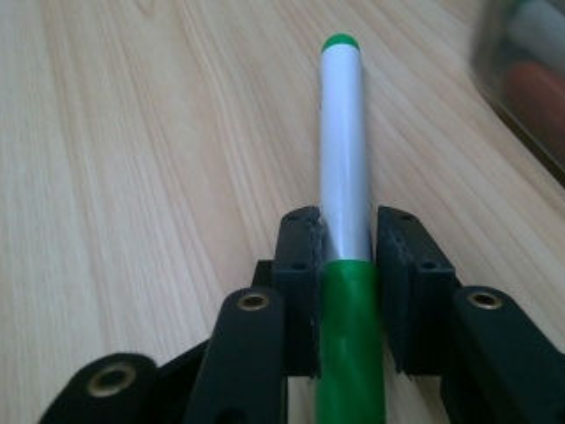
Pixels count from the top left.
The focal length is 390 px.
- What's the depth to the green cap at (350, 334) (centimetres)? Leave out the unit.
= 7.8
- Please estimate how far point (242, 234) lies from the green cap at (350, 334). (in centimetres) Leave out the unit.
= 5.2
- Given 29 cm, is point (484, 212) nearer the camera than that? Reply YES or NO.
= YES
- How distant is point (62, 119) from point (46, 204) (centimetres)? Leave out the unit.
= 3.5
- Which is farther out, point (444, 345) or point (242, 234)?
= point (242, 234)
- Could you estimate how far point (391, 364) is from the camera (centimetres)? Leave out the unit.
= 8.4
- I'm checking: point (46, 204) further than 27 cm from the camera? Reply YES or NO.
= NO
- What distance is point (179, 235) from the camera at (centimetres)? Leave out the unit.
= 12.1
